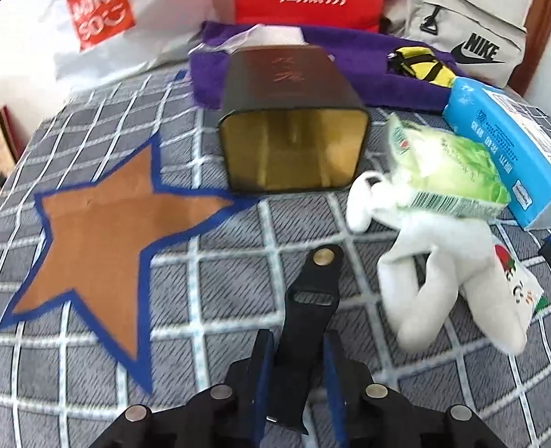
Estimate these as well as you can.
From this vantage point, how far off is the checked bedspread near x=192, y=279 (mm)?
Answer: Depth: 138 millimeters.
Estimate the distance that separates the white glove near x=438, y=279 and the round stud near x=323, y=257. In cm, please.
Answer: They're about 5.7 centimeters apart.
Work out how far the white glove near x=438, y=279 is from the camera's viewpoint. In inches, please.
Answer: I'd say 4.4 inches.
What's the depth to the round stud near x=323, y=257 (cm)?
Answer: Roughly 13.7 centimeters from the viewpoint.
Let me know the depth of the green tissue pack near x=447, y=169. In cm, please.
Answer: The green tissue pack near x=447, y=169 sits about 13.3 centimeters away.
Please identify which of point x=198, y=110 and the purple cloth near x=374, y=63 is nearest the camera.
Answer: Looks like point x=198, y=110.
